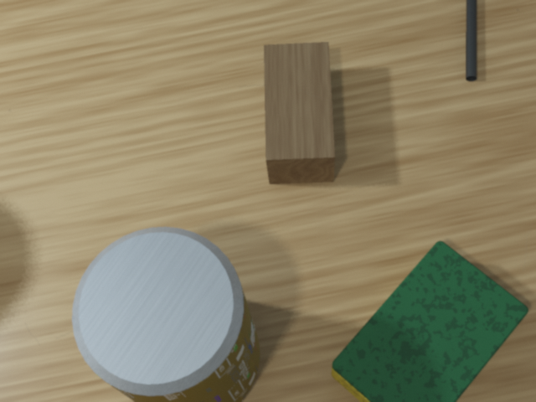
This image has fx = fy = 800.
**Question:** depth from camera for the can seen at [167, 319]
I need it in inches.
**Answer:** about 13.3 inches

**Question:** Estimate the camera's range to the point at [257, 318]. I need it in inches.
**Answer:** about 17.6 inches

**Question:** If I'm looking through this camera, how far away is the block seen at [298, 113], in inches?
**Answer:** about 17.9 inches

**Question:** Work out how far the sponge seen at [430, 333] is from the camera's viewpoint. I need it in inches.
**Answer:** about 16.1 inches

**Question:** Please report the distance between the lens and the point at [193, 194]. I need it in inches.
**Answer:** about 18.8 inches

**Question:** Looking at this photo, what's the depth of the point at [385, 334], in inches?
**Answer:** about 16.1 inches

**Question:** At what distance from the camera does the point at [358, 377] appear, in inches?
**Answer:** about 15.8 inches

